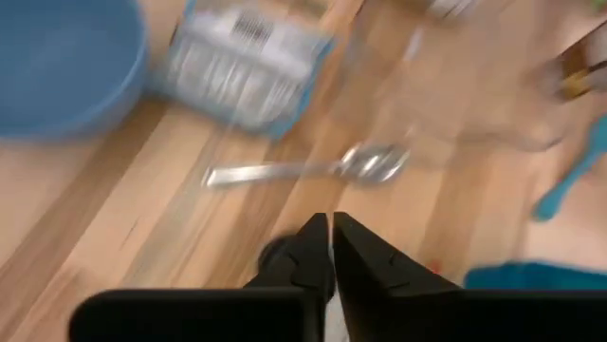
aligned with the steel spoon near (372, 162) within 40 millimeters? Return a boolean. False
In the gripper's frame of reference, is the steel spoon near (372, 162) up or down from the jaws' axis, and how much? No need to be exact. Down: 32 millimeters
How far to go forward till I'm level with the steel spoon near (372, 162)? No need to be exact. Roughly 174 millimeters
